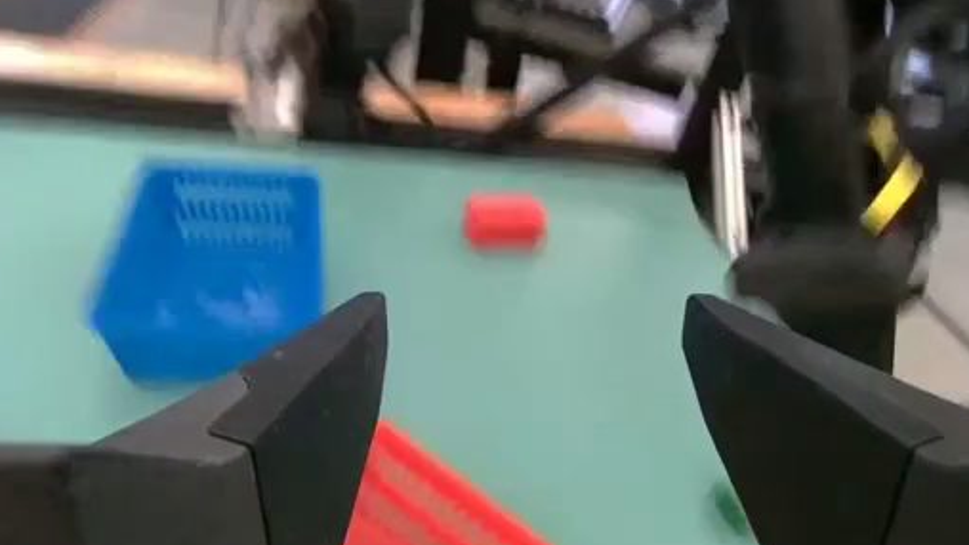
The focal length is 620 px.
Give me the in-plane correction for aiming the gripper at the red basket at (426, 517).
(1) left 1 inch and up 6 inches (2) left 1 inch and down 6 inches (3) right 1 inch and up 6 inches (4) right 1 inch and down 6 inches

2

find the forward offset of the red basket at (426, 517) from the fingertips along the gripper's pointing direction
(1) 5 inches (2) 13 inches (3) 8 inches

1

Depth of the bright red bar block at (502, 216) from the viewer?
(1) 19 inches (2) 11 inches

1

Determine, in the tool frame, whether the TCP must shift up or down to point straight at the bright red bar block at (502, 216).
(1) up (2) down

2

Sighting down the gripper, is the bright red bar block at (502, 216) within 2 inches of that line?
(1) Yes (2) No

2

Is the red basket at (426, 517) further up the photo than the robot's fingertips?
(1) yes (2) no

2

